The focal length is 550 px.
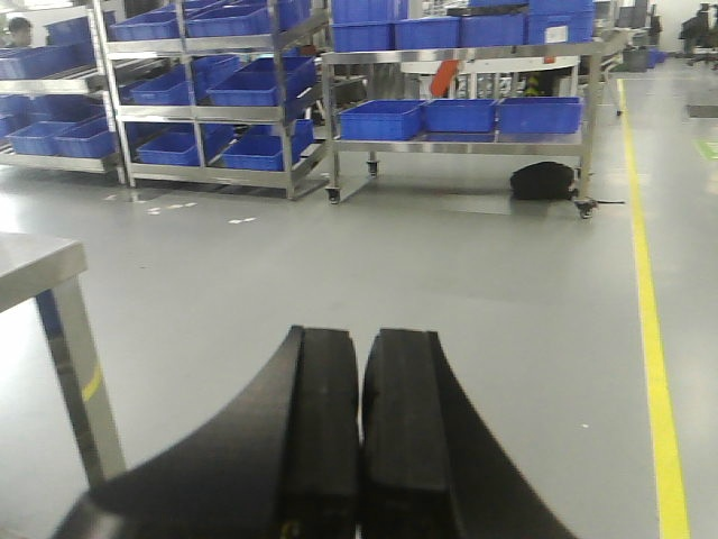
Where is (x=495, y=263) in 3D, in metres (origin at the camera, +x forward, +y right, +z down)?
(2.351, 0.638, 0.082)

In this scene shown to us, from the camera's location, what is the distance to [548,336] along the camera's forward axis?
5.938ft

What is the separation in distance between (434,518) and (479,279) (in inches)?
87.18

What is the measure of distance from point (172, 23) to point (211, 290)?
181.1 cm

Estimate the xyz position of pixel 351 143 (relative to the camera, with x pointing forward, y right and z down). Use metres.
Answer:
(3.099, 0.038, -0.565)

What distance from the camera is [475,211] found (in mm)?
2962

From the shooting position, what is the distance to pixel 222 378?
65.82 inches

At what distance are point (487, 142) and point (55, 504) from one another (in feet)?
7.945

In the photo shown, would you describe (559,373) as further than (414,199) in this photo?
No

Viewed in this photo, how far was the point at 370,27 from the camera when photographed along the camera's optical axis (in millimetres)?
2869

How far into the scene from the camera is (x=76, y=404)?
71.7 cm

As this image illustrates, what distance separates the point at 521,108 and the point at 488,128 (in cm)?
20.5

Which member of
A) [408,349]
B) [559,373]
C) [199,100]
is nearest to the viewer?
[408,349]

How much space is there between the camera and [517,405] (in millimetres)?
1497

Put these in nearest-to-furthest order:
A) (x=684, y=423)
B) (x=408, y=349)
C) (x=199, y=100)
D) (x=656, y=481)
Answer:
1. (x=408, y=349)
2. (x=656, y=481)
3. (x=684, y=423)
4. (x=199, y=100)

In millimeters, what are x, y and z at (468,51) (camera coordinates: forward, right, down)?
(2739, 608, -949)

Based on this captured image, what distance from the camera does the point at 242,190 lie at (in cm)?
356.6

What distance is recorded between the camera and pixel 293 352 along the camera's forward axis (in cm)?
10.4

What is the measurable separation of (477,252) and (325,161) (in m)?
1.837

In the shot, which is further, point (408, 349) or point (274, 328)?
point (274, 328)

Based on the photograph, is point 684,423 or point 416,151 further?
point 416,151

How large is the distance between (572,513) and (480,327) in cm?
75.6

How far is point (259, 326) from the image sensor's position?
195.1 cm
